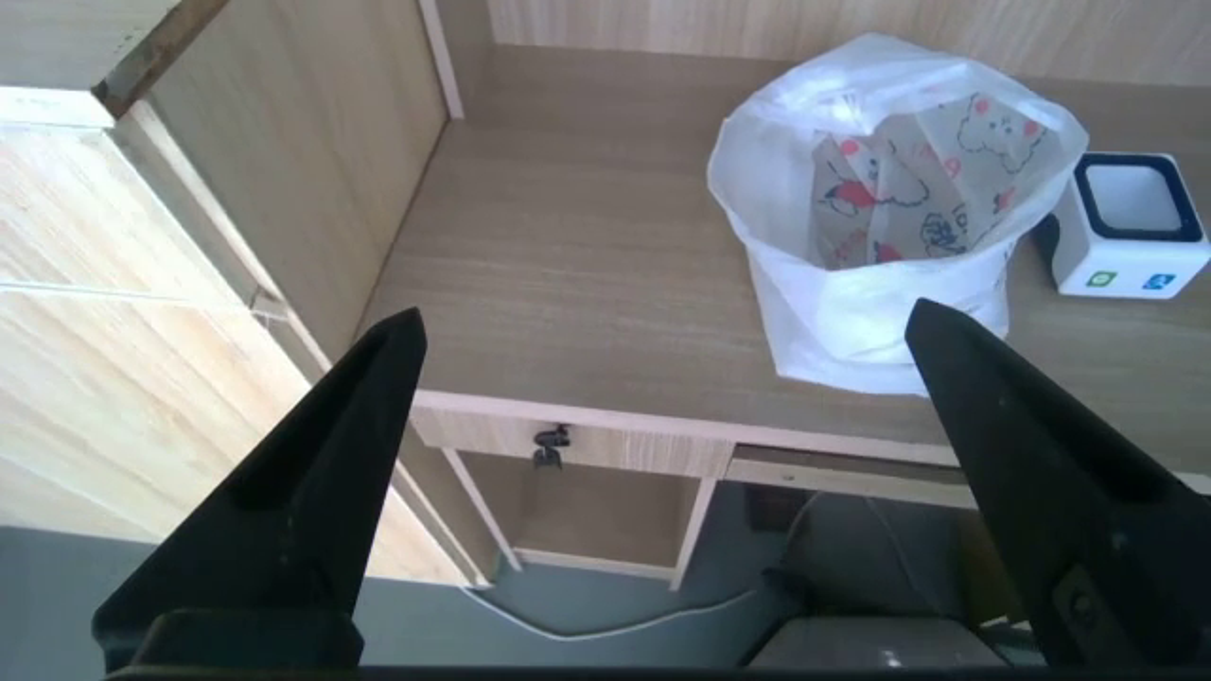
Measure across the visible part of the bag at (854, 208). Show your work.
Physical size ≈ 25.1 cm
Edges: (716, 149), (1005, 273)
Size in the image = √((1005 - 716)² + (273 - 149)²) = 314 px
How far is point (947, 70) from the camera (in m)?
0.536
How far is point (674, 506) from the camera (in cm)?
102.6
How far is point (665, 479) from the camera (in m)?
1.049
